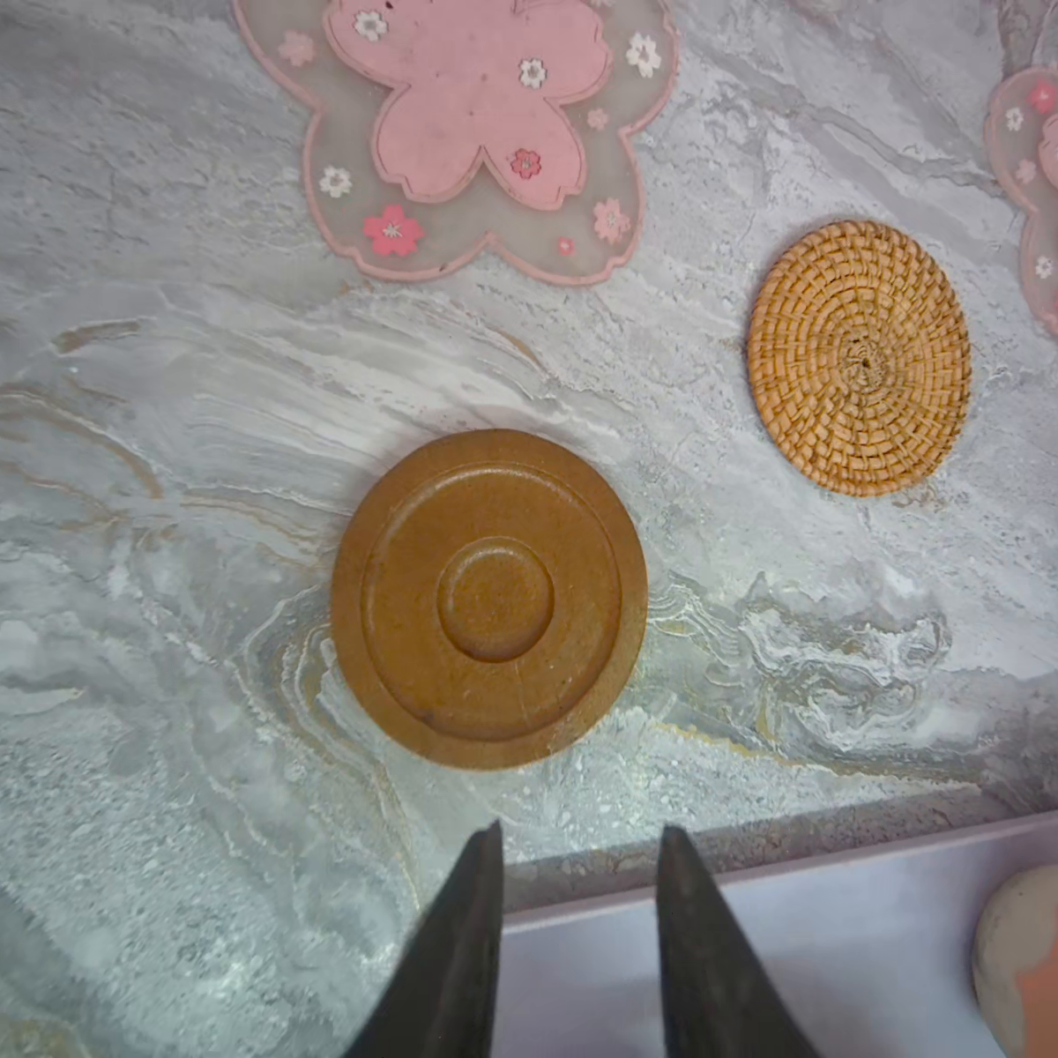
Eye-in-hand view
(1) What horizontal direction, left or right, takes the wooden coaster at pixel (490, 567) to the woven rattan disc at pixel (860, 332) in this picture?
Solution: right
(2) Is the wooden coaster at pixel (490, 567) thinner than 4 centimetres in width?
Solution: No
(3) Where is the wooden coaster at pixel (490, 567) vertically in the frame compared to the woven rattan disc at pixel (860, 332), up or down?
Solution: down
